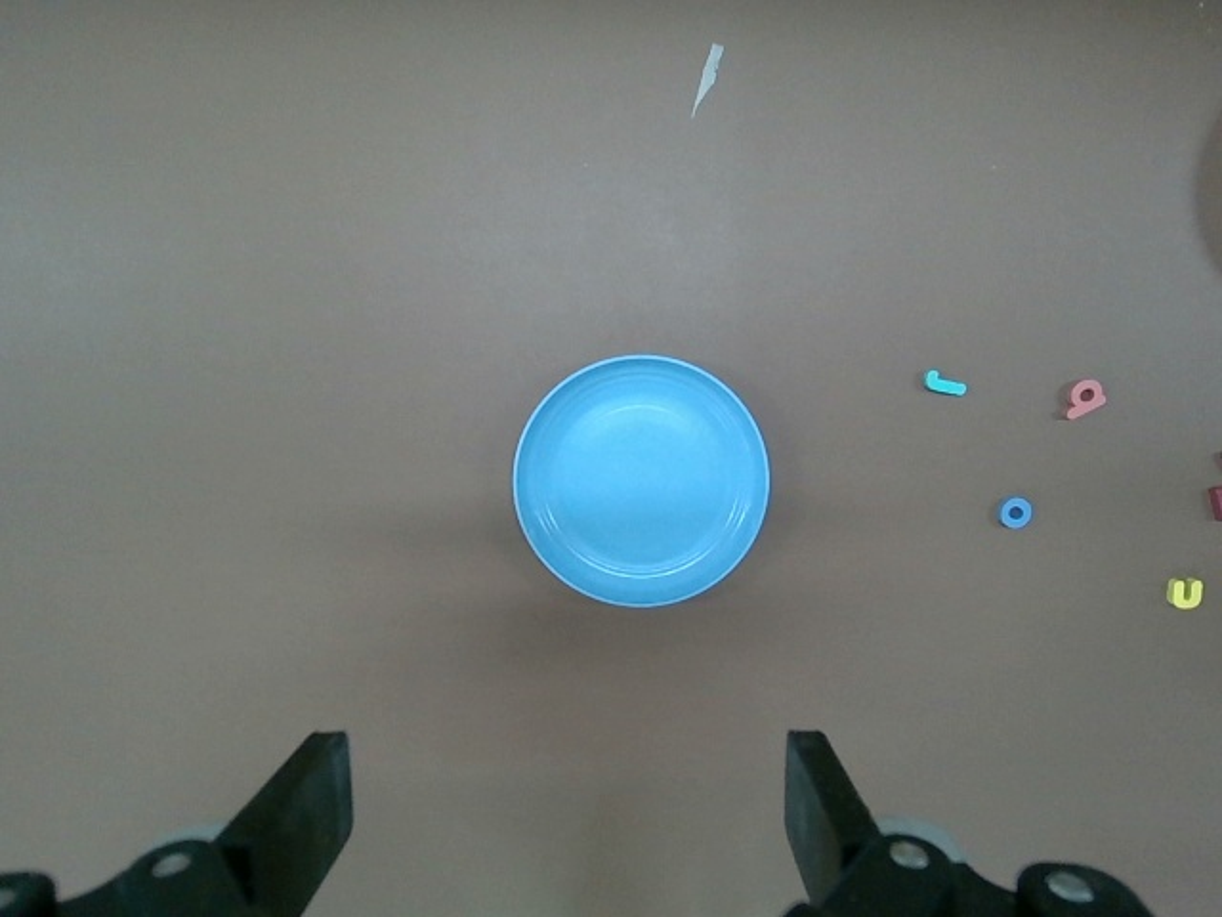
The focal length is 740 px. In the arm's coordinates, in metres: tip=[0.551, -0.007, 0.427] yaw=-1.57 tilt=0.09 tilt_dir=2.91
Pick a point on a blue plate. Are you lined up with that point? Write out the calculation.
Blue plate: pixel (642, 459)
Going straight down, the gripper lands at: (615, 448)
Offset right in the image ≈ 0.021 m
Offset up in the image ≈ -0.009 m
Image right, in the arm's axes = (cos(yaw), sin(yaw)) = (cos(-1.57), sin(-1.57)) = (0.001, -1.000)
Image up, in the arm's axes = (-sin(yaw), cos(yaw)) = (1.000, 0.001)
Move = offset right × image right + offset up × image up = 0.021 × (0.001, -1.000) + (-0.009) × (1.000, 0.001) = (-0.009, -0.021) m
Goal = tip + move = (0.551, -0.007) + (-0.009, -0.021) = (0.542, -0.028) m
Distance to move = √((-0.009)² + (-0.021)²) = 0.023 m
Lined up (within 0.02 m)? 0.023 ≥ 0.02, so no
